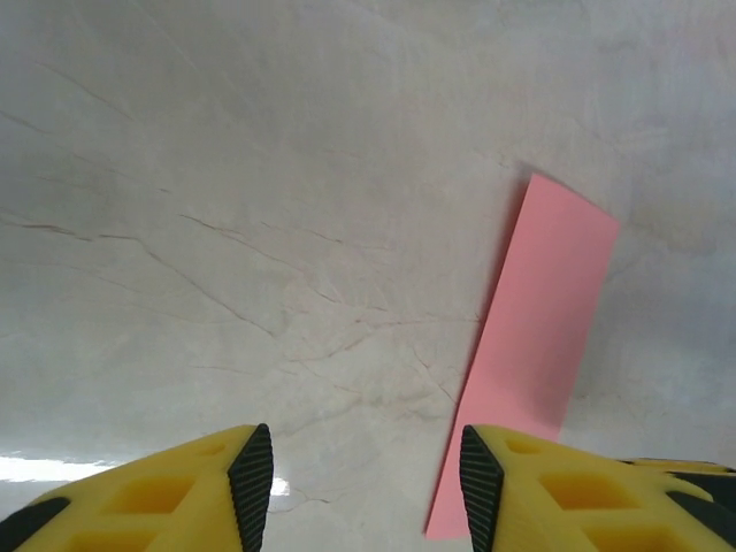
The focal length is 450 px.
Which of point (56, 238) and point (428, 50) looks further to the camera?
point (428, 50)

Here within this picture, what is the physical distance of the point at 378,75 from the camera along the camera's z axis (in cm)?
18.0

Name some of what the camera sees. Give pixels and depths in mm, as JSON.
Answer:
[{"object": "marbled table", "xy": [230, 173], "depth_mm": 154}]

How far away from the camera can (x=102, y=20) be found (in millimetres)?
128

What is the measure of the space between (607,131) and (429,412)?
0.201 metres

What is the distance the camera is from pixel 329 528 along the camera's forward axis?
0.202m

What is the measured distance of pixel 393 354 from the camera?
207mm

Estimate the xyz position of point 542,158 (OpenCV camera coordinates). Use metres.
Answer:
(0.098, -0.065, 0.244)

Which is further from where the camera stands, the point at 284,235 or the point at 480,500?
the point at 284,235

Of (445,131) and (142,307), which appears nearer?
(142,307)

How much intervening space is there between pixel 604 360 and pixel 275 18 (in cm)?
29.5

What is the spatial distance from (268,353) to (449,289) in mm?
94

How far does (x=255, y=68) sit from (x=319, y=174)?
4.2cm

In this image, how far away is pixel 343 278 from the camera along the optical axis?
0.186m

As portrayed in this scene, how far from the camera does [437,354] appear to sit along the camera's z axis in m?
0.223

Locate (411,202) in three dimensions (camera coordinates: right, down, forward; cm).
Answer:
(2.2, -3.3, 19.9)

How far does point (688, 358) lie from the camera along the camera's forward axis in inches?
15.52

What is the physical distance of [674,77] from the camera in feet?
1.011
